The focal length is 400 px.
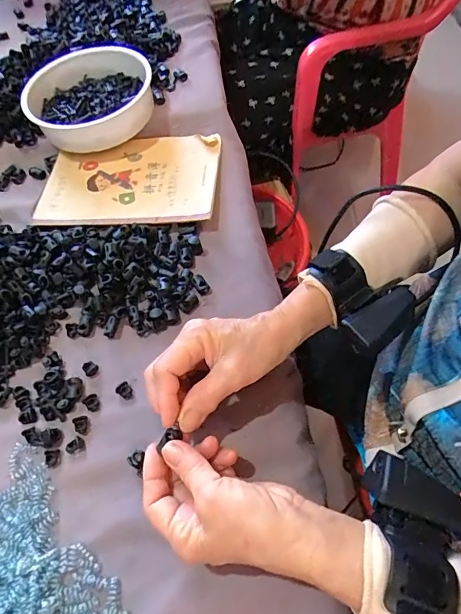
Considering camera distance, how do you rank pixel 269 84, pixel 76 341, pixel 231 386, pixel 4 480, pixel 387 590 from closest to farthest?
pixel 387 590 → pixel 231 386 → pixel 4 480 → pixel 76 341 → pixel 269 84

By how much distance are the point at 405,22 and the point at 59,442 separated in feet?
2.595

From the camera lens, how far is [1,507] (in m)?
0.322

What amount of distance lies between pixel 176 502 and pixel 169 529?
0.019 meters

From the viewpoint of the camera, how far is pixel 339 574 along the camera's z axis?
22.4 cm

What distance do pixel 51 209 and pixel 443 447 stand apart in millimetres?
457

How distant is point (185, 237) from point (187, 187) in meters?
0.071

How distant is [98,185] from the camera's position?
48.7 cm

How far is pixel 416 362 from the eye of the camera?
1.020 ft

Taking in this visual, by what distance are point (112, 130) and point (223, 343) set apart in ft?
1.101

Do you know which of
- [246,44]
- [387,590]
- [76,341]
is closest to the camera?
[387,590]

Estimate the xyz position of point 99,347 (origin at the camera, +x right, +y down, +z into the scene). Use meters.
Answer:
(-0.127, 0.040, 0.390)

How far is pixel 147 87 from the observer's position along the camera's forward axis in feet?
1.646

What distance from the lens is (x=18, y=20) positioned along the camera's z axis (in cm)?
70.6

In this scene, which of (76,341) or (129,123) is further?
(129,123)

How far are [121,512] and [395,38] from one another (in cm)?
78.2

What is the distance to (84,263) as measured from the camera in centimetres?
41.6

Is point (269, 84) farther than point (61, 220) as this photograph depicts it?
Yes

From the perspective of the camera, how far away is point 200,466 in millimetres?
269

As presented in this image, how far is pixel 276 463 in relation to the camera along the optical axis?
31.8cm

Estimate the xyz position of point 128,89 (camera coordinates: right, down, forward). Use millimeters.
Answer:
(-136, -290, 536)

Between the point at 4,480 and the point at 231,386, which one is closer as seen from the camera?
the point at 231,386

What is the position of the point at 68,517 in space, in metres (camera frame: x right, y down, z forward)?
(-0.126, 0.165, 0.315)
